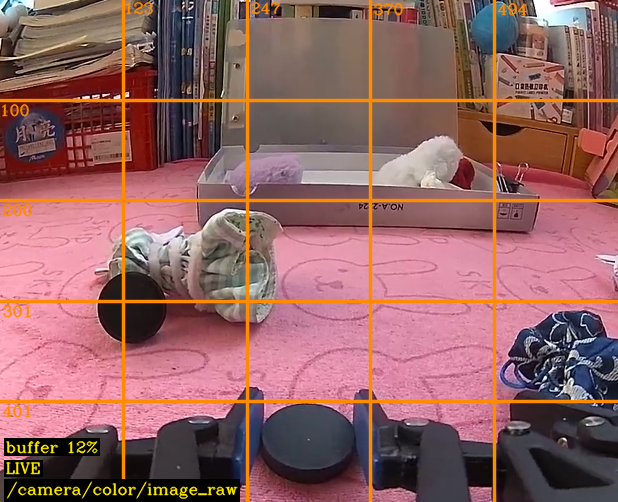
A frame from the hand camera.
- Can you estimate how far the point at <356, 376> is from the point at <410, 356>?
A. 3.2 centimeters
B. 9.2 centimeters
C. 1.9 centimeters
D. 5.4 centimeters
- A
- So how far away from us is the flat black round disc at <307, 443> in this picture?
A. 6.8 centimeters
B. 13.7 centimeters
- B
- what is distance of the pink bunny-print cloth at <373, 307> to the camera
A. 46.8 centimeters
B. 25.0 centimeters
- B
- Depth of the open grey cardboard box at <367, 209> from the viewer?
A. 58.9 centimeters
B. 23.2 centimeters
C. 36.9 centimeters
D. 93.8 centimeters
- C
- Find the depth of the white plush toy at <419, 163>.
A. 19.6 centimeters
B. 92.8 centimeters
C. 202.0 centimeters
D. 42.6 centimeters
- D
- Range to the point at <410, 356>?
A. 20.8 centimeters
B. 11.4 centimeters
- A
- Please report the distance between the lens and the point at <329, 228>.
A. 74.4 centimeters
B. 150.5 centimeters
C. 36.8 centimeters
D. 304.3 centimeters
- C
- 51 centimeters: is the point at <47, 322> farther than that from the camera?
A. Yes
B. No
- B
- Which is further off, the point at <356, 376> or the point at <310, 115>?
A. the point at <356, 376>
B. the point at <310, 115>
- B
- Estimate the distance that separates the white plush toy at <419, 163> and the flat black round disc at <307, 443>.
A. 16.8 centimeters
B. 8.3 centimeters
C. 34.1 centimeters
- C
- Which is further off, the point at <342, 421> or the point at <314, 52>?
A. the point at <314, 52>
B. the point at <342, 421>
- A
